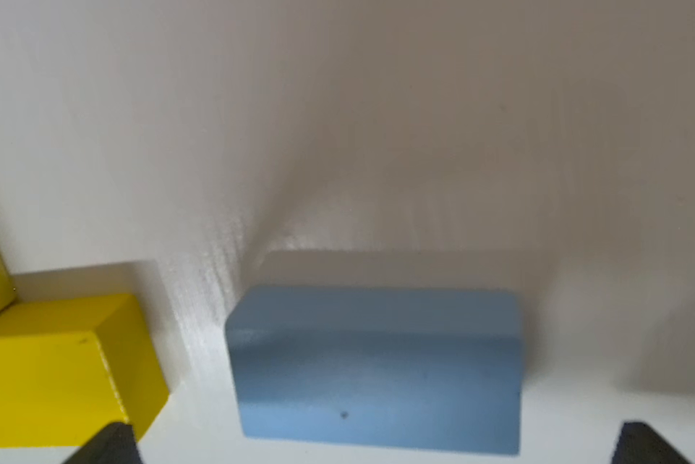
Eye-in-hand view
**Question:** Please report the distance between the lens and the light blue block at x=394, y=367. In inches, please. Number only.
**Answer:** 3.8

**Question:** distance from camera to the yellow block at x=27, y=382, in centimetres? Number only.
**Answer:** 11.5

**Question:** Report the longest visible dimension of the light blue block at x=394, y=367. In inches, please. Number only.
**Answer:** 2.3

